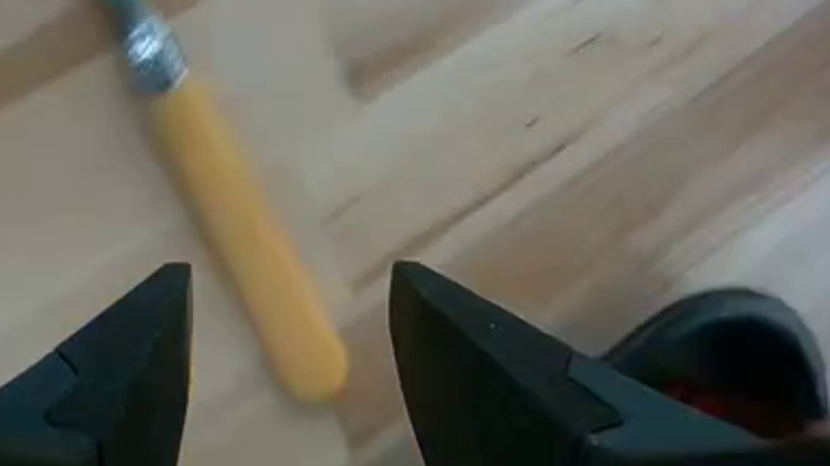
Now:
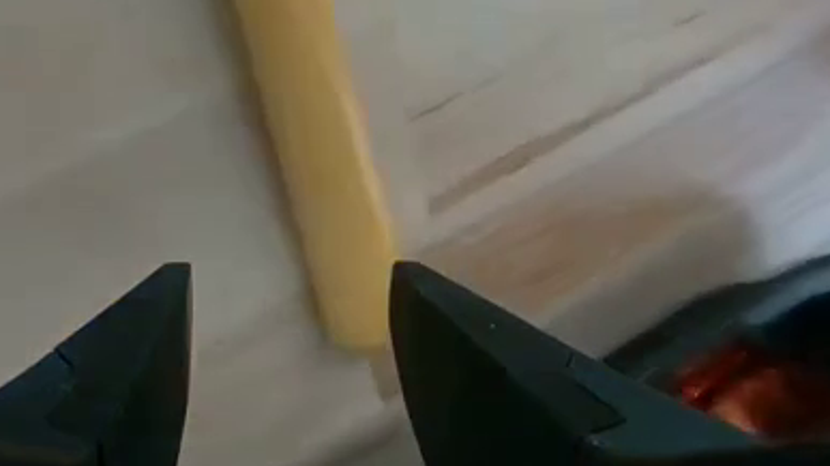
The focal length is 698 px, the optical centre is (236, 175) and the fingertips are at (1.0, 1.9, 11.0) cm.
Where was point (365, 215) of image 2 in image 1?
[298, 301]
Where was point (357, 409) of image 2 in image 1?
[329, 457]
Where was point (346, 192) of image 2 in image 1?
[279, 284]
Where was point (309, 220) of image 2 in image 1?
[257, 304]
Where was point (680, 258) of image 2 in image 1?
[594, 307]
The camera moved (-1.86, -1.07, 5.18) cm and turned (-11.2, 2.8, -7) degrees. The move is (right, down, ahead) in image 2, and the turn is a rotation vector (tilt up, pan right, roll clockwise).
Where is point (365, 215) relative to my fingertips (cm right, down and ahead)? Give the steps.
Match in image 1: (298, 301)
Lens distortion: small
Without the rotation = (298, 301) rotated by (11.2, -2.8, 7) degrees = (256, 168)
Disparity in x = 256 - 365 = -109 px
Pixels from centre = 256 - 236 = 20 px
Depth = (focal length · move right - pixels from centre · move ahead) / disparity = (698 · (-1.86) - 20 · 5.18) / (-109) = (-1298.28 - 103.6) / (-109) = -1401.88 / (-109) = 12.9 cm
Right of the camera = (x - centre x) · depth / focal length = (365 - 236) · 12.9 / 698 = 2.4 cm
Down from the camera = (y - centre y) · depth / focal length = (215 - 175) · 12.9 / 698 = 0.7 cm
From the fingertips = (right, down, depth) - fingertips = (2.4, 0.7, 12.9) - (1.0, 1.9, 11.0) = (1.4, -1.2, 1.9) cm
Would the fingertips close on that exact spot? no
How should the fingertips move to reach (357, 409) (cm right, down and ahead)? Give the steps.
Match in image 1: (329, 457)
Lens distortion: small
Without the rotation = (329, 457) rotated by (11.2, -2.8, 7) degrees = (265, 314)
Disparity in y = 314 - 409 = -95 px
Pixels from centre = 314 - 175 = 139 px
Depth = (focal length · move down - pixels from centre · move ahead) / disparity = (698 · (-1.07) - 139 · 5.18) / (-95) = (-746.86 - 720.02) / (-95) = -1466.88 / (-95) = 15.4 cm
Right of the camera = (x - centre x) · depth / focal length = (357 - 236) · 15.4 / 698 = 2.7 cm
Down from the camera = (y - centre y) · depth / focal length = (409 - 175) · 15.4 / 698 = 5.2 cm
From the fingertips = (right, down, depth) - fingertips = (2.7, 5.2, 15.4) - (1.0, 1.9, 11.0) = (1.7, 3.3, 4.4) cm
Would the fingertips close on that exact spot? no
